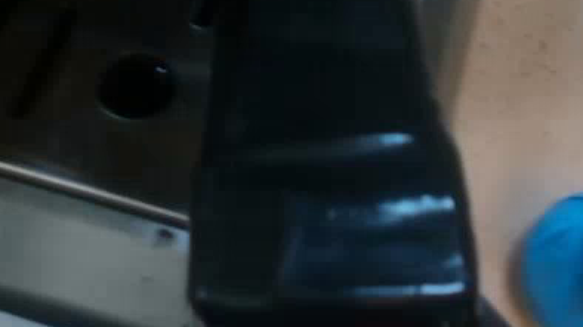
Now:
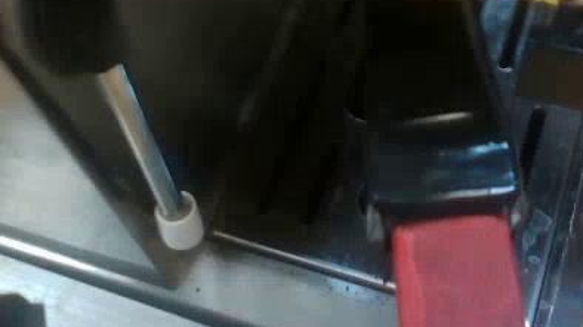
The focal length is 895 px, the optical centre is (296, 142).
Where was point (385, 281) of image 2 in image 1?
[128, 196]
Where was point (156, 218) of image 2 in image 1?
out of view
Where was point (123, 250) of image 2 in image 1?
out of view
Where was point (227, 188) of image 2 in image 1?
out of view
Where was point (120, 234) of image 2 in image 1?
out of view
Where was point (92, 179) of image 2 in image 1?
out of view
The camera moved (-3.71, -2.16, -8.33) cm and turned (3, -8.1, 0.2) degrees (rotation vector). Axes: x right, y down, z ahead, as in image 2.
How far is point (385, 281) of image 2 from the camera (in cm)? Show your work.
Match in image 1: (128, 196)
Lens distortion: small
Without the rotation = (128, 196) rotated by (-3, 8.1, -0.2) degrees = (256, 242)
Disparity in x = 256 - 385 = -129 px
Pixels from centre = 256 - 296 = -40 px
Depth = (focal length * move right - pixels from centre * move ahead) / disparity = (895 * (-3.71) - (-40) * (-8.33)) / (-129) = (-3320.45 - 333.2) / (-129) = -3653.65 / (-129) = 28.3 cm
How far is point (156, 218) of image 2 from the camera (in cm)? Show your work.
Match in image 1: out of view, so can't triangulate
Depth by eye ≈ 26.1 cm
